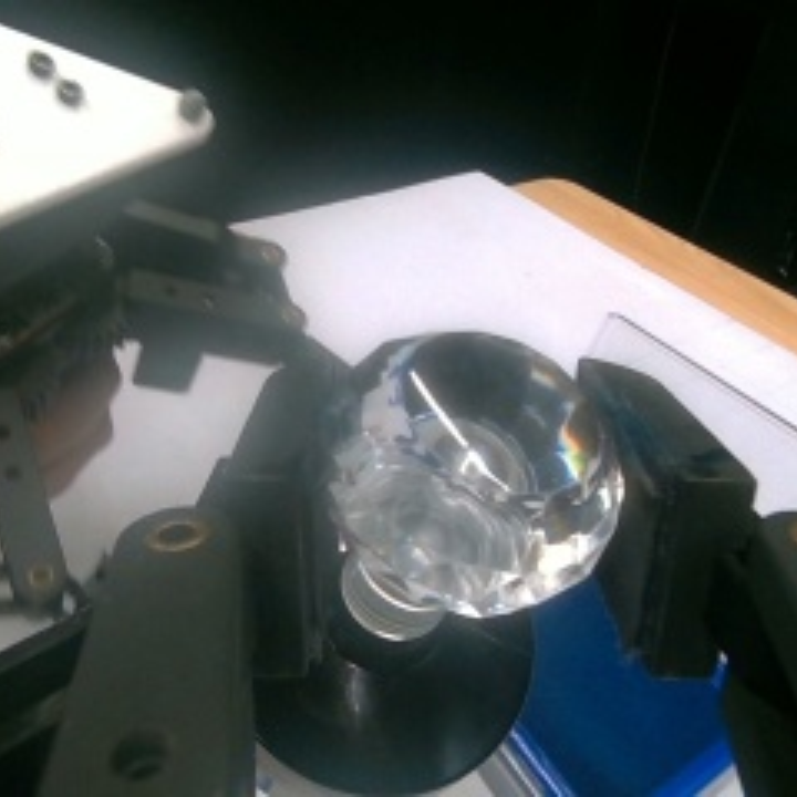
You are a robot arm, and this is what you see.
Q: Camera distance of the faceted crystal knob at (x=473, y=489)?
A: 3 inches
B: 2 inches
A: A: 3 inches
